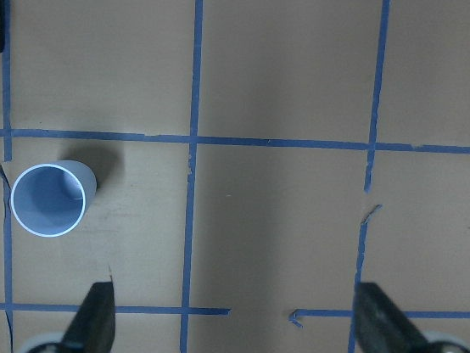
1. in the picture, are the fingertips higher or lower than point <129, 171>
The fingertips are lower in the picture.
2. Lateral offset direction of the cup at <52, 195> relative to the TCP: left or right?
Compared with the jaws, the cup at <52, 195> is off to the left.
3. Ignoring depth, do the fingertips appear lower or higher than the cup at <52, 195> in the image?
The fingertips are lower in the image.
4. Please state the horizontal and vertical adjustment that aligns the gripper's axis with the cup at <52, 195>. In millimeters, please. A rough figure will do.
To line the gripper up with the cup at <52, 195> in its own frame, it should move 202 millimetres left and 36 millimetres down.
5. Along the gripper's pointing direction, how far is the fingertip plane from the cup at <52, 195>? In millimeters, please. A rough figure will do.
Along where the gripper points, the separation between its tips and the cup at <52, 195> is 339 millimetres.
